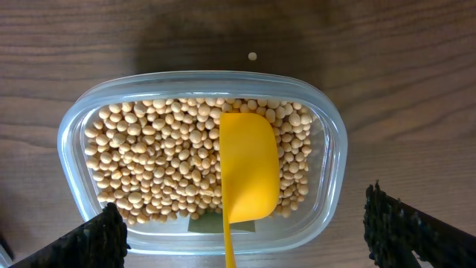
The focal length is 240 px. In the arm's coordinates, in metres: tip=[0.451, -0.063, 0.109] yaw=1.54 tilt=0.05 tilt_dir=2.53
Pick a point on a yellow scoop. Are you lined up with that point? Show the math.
Yellow scoop: at (248, 167)
Going straight down, the gripper lands at: (233, 170)
Error right in the image: about 0.008 m
Error up in the image: about 0.000 m
Image right, in the arm's axes = (cos(yaw), sin(yaw)) = (cos(1.54), sin(1.54)) = (0.031, 1.000)
Image up, in the arm's axes = (-sin(yaw), cos(yaw)) = (-1.000, 0.031)
Move = error right * image right + error up * image up = 0.008 * (0.031, 1.000) + 0.000 * (-1.000, 0.031) = (0.000, 0.008) m
Target = tip + move = (0.451, -0.063) + (0.000, 0.008) = (0.451, -0.055) m
Length of the move = sqrt(0.000^2 + 0.008^2) = 0.008 m
Lined up (within 0.02 m)? 0.008 < 0.02, so yes
